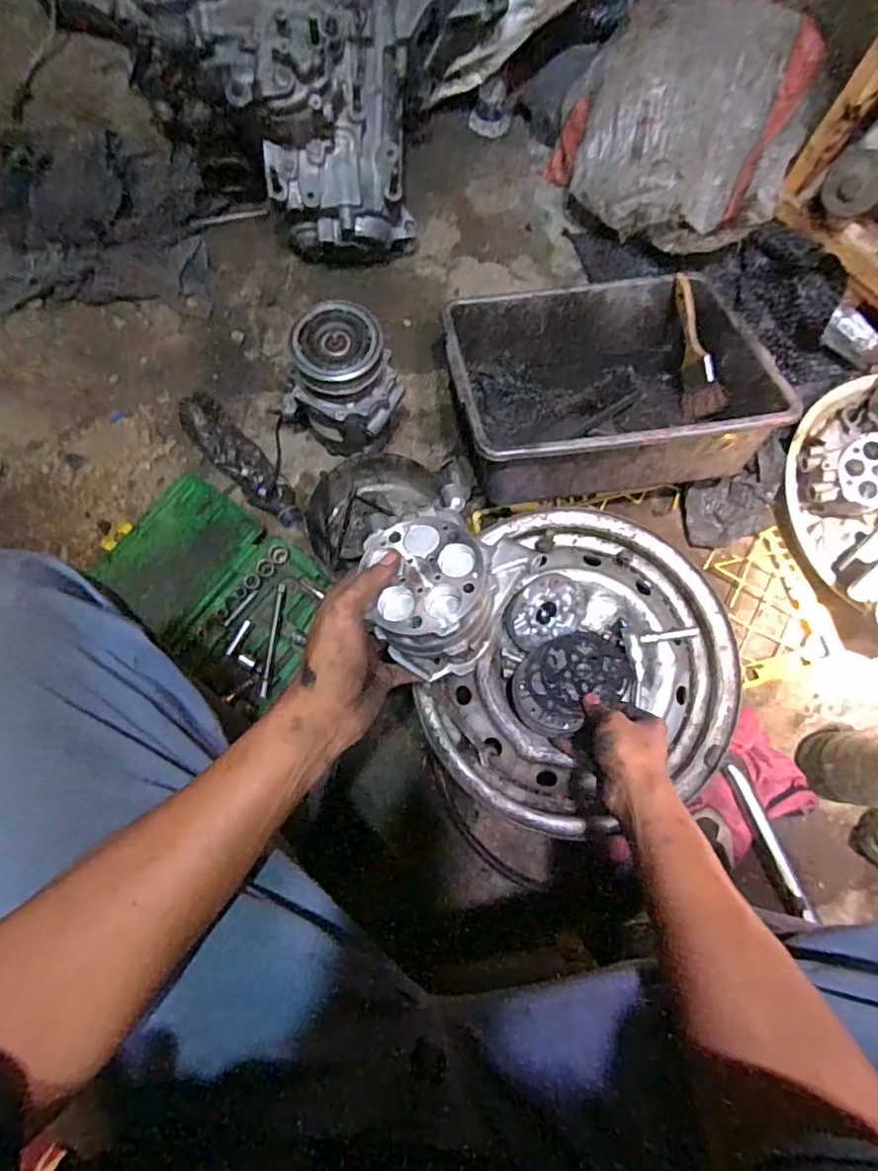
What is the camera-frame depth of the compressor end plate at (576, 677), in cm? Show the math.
Edge pixels: (515, 713), (624, 651)
True span parallel to the image plane ~ 13.2 cm
Span in pixels = sqrt((624 - 515)**2 + (713 - 651)**2) = 125 px
Focal length ~ 580 px
Distance from the camera = focal length * true span / span in pixels = 580 * 13.2 / 125 = 61.2 cm
